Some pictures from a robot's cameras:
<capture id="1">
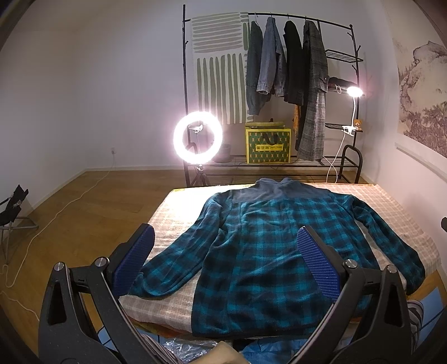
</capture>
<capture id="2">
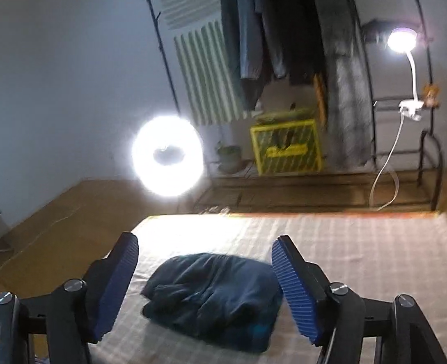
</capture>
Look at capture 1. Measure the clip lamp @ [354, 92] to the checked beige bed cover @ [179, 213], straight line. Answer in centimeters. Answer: Somewhere around 131.0 centimetres.
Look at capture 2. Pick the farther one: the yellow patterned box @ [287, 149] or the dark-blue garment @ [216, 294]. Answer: The more distant is the yellow patterned box.
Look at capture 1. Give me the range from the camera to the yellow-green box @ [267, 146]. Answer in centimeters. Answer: 121.7 centimetres from the camera.
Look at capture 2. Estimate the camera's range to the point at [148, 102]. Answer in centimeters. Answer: Around 171.5 centimetres.
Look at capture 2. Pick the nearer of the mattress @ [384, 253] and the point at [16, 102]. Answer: Looks like the mattress @ [384, 253].
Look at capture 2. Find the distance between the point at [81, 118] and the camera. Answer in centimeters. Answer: That's 225.9 centimetres.
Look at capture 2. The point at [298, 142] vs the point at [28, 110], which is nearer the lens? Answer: The point at [298, 142], I think.
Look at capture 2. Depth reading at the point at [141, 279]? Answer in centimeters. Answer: Its depth is about 72.7 centimetres.
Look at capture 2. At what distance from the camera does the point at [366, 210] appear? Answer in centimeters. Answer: I'd estimate 118.3 centimetres.
